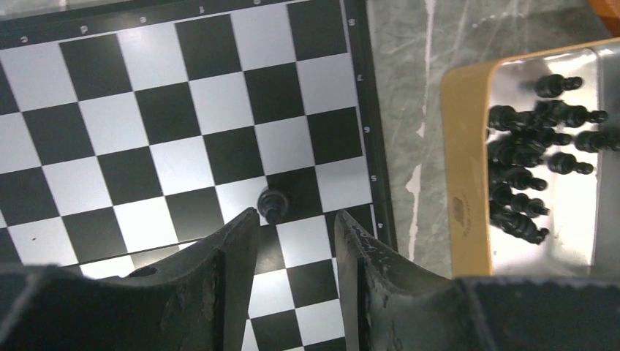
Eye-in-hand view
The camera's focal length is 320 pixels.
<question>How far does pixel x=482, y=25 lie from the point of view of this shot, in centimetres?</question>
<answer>20.8</answer>
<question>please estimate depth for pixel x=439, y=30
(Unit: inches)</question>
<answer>8.1</answer>
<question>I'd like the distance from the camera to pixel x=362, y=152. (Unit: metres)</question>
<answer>0.201</answer>
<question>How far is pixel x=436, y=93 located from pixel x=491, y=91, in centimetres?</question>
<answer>3.9</answer>
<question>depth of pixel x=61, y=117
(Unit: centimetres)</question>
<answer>17.9</answer>
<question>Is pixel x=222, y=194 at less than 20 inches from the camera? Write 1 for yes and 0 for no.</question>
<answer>1</answer>
